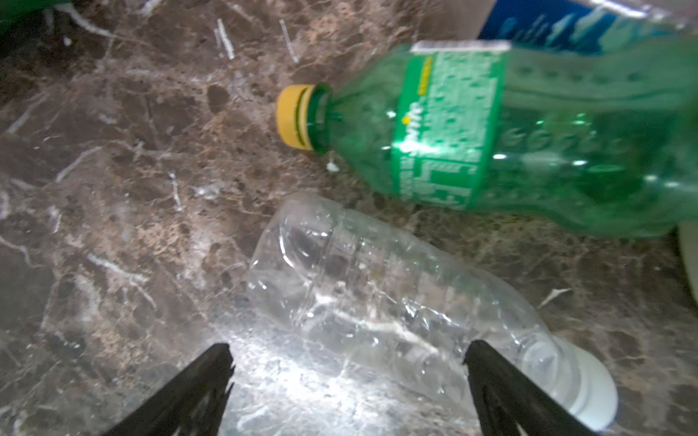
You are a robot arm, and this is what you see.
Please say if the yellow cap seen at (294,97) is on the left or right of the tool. left
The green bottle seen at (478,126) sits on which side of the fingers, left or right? right
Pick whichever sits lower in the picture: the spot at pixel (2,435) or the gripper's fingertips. the spot at pixel (2,435)
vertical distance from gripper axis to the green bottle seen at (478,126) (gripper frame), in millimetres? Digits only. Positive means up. 77
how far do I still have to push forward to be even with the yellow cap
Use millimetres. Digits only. 67
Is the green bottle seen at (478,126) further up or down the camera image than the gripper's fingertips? up
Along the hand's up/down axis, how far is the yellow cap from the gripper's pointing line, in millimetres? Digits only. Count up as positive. 82
